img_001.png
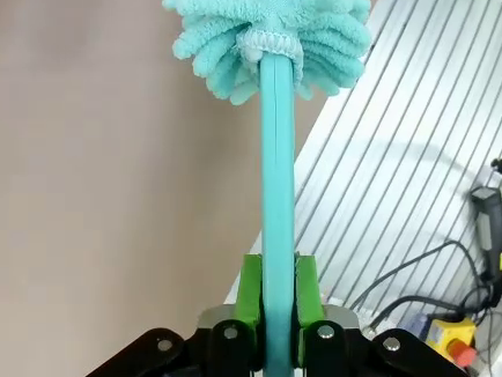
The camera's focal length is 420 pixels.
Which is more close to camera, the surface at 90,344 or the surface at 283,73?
surface at 283,73
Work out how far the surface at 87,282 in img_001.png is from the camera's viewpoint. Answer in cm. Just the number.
39.6
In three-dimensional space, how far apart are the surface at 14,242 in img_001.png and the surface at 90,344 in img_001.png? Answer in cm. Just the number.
13.5
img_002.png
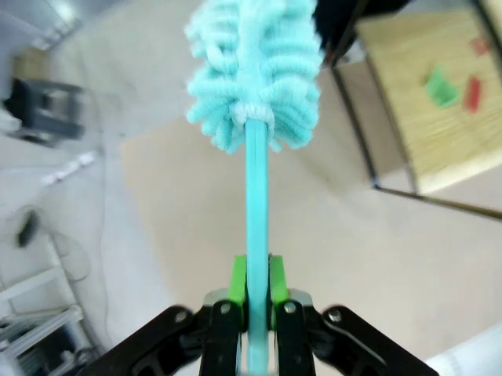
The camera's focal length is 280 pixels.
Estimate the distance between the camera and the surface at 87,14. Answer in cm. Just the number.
142.4
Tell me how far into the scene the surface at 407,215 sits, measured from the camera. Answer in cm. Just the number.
42.5
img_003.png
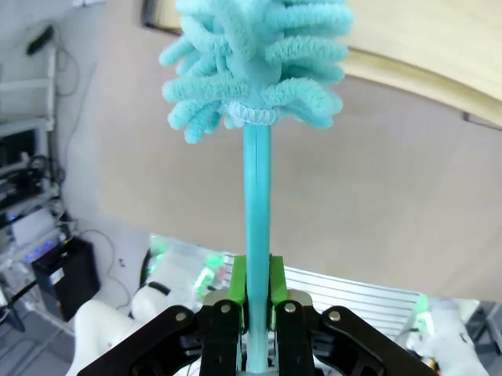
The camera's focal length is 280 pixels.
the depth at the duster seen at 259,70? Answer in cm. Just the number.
9.7
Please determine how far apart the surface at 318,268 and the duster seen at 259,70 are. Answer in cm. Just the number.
55.2
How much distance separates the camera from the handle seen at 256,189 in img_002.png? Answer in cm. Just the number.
11.9
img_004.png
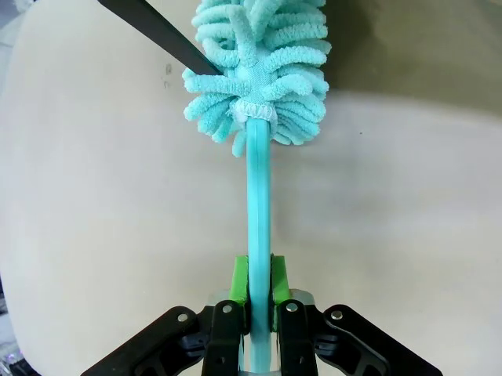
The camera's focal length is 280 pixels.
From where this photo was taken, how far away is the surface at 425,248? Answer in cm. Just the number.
17.7
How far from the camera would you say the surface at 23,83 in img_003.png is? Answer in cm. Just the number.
134.7
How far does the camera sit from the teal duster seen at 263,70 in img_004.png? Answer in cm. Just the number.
11.1
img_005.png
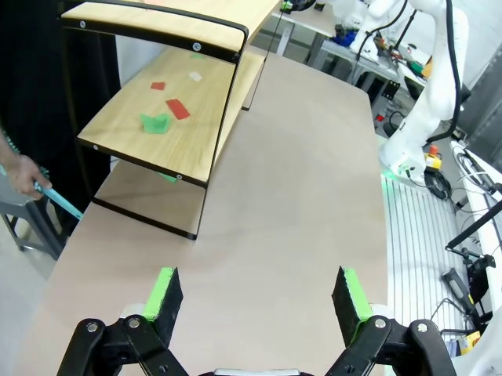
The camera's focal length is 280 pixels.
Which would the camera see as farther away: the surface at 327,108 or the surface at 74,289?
surface at 327,108
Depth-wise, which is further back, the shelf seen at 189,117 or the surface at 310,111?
surface at 310,111
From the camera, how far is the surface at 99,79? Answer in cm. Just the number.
53.5
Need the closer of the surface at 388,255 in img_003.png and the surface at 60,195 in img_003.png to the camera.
surface at 388,255 in img_003.png
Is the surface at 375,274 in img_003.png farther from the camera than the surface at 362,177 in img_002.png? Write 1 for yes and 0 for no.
1
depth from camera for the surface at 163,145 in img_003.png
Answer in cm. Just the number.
56.8
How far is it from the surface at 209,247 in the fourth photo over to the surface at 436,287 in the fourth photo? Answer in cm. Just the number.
17.7
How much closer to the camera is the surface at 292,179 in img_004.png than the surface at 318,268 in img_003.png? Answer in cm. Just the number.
39.1
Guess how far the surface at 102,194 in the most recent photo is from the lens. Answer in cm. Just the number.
47.9
